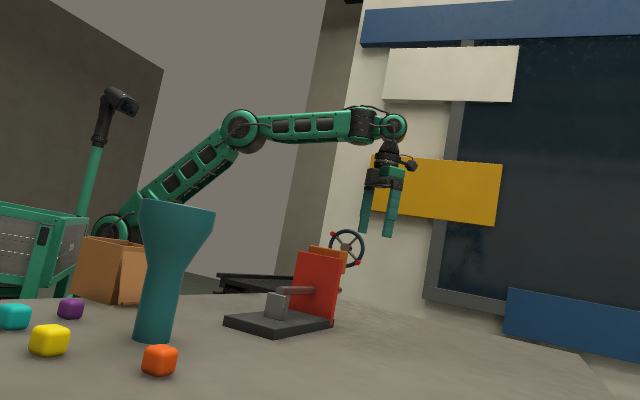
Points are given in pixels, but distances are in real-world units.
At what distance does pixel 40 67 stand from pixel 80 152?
2.416 m

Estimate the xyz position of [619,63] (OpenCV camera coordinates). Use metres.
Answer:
(1.432, -0.653, 2.151)

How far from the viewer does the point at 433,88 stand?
249.1 cm

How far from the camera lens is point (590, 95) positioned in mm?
2178

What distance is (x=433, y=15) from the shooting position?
256.6cm

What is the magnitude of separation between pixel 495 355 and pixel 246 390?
0.817m

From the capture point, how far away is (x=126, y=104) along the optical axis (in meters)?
1.495

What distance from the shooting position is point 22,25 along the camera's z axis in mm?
10917

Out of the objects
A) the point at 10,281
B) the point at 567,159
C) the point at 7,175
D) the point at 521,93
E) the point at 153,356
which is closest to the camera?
the point at 153,356

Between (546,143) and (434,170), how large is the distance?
1.812ft

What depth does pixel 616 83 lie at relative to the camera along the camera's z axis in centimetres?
214.2

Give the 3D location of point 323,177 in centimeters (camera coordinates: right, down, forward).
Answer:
(6.4, -41.1, 821.5)

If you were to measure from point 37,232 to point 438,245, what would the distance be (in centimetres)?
182.4

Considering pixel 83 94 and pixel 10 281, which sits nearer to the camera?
pixel 10 281

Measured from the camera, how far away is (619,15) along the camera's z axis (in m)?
2.178

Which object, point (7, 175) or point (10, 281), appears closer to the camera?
point (10, 281)

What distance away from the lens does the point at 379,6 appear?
2.785m

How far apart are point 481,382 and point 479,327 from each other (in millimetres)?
1546

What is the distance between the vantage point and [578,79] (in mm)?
2212

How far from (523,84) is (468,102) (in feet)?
0.912

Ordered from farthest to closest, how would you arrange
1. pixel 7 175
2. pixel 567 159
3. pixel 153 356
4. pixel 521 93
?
1. pixel 7 175
2. pixel 521 93
3. pixel 567 159
4. pixel 153 356

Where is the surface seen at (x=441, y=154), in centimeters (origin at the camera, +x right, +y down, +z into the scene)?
(66.7, -25.0, 247.0)
